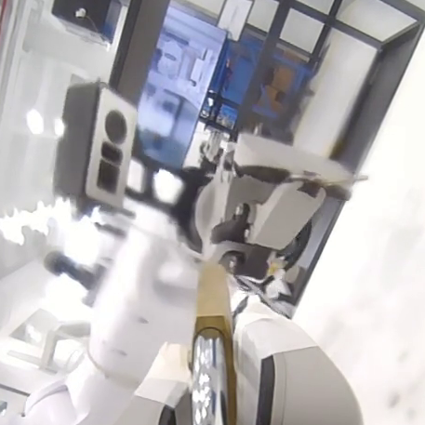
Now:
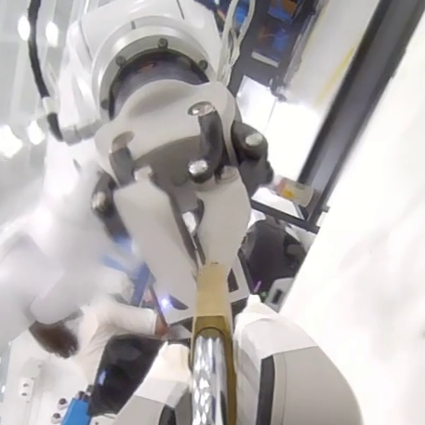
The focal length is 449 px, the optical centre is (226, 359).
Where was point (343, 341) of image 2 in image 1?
hidden
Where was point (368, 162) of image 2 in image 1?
[342, 241]
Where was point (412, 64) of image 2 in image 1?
[378, 155]
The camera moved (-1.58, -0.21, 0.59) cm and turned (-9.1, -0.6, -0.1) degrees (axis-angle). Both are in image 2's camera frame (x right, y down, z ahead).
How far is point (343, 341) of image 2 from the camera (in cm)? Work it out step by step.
In image 1: hidden, so can't triangulate
Estimated depth ≈ 42.9 cm
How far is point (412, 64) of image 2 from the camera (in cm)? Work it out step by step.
In image 1: (378, 155)
Lens distortion: too large to triangulate
Estimated depth ≈ 46.9 cm
